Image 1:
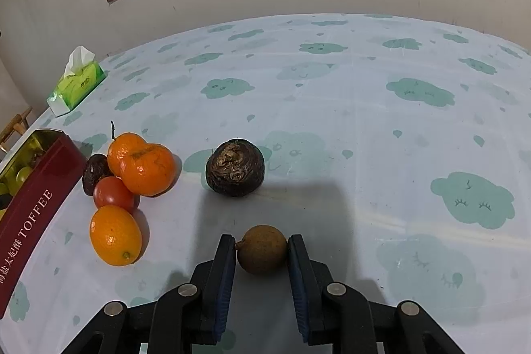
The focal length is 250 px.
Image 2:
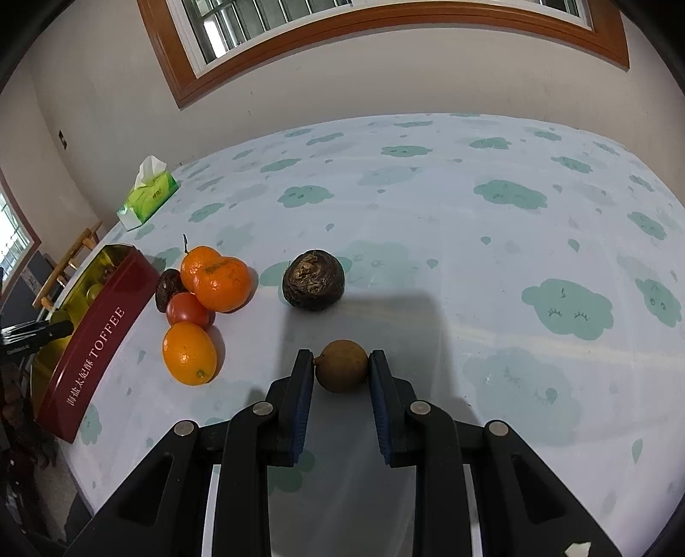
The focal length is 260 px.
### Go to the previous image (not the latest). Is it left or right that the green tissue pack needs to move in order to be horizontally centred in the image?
Right.

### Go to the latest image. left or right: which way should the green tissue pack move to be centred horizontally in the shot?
Right.

